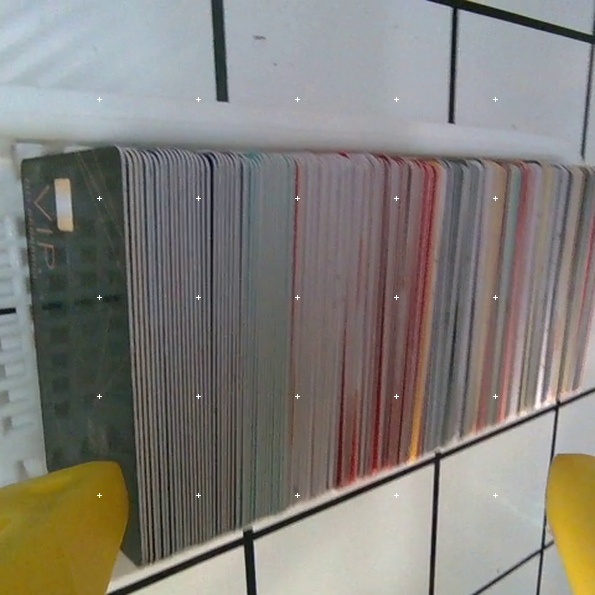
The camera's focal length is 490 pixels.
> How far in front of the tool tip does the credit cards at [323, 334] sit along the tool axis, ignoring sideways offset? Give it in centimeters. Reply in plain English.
It's 3.1 cm.
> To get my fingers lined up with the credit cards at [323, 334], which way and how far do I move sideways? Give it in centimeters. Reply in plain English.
0.2 cm left, roughly.
